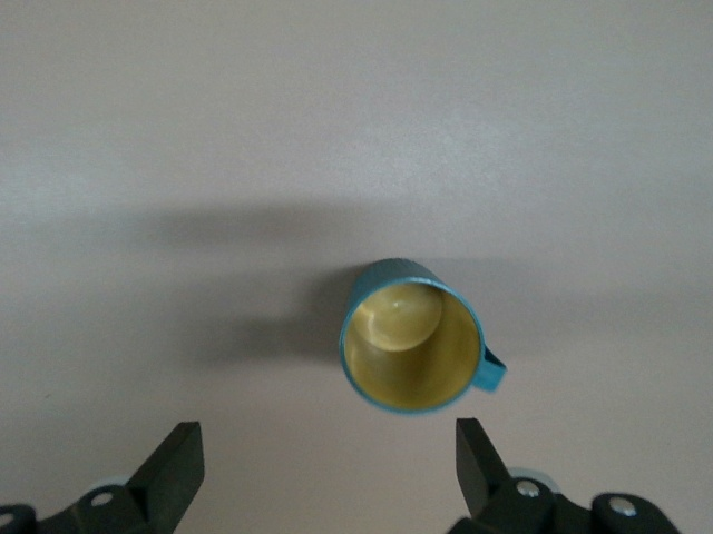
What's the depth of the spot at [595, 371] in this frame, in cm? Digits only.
35.0
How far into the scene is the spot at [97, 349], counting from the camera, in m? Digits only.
0.345
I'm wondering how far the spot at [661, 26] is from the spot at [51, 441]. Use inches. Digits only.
22.5
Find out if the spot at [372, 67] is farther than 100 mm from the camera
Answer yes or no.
Yes
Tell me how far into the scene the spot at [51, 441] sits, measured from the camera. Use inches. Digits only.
14.1
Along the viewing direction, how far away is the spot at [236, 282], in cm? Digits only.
33.6
